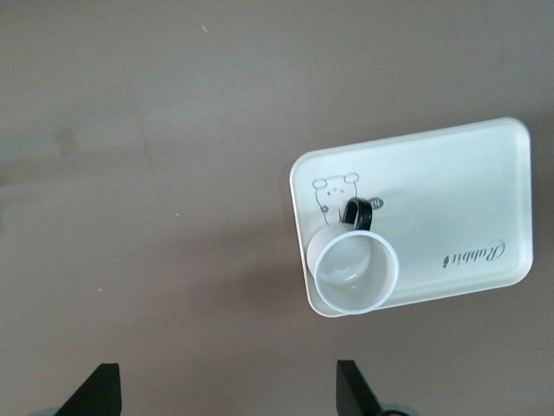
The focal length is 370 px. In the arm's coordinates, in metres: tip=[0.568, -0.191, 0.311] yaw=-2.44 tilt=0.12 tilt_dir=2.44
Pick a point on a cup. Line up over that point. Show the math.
Cup: pixel (352, 262)
Where the gripper would land: (241, 229)
Error right in the image ≈ 0.148 m
Error up in the image ≈ -0.049 m
Image right, in the arm's axes = (cos(yaw), sin(yaw)) = (cos(-2.44), sin(-2.44)) = (-0.764, -0.645)
Image up, in the arm's axes = (-sin(yaw), cos(yaw)) = (0.645, -0.764)
Move = error right * image right + error up * image up = 0.148 * (-0.764, -0.645) + (-0.049) * (0.645, -0.764) = (-0.145, -0.058) m
Goal = tip + move = (0.568, -0.191) + (-0.145, -0.058) = (0.423, -0.249) m
Distance to move = sqrt((-0.145)^2 + (-0.058)^2) = 0.156 m
Lined up to begin with (within 0.02 m)? 0.156 >= 0.02, so no
